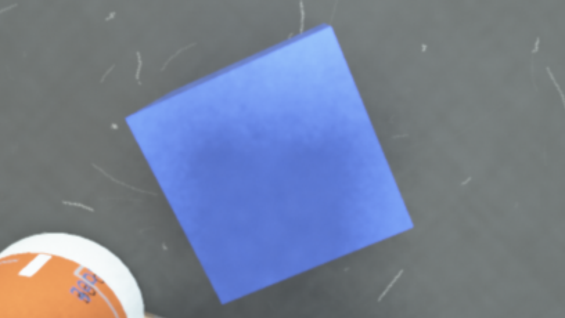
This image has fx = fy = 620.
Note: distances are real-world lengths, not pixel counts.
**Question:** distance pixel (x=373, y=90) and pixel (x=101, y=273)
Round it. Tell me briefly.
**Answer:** Just about 9 cm.

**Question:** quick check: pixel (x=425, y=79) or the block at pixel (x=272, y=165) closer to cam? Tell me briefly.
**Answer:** the block at pixel (x=272, y=165)

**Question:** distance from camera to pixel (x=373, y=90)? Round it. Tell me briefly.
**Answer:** I'd estimate 18 cm.

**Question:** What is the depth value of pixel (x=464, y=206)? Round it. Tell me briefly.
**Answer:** Looks like 18 cm.

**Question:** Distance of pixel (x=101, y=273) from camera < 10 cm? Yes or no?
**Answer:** No.

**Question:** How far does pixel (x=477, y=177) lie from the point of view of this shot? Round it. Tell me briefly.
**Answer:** The depth is 18 cm.

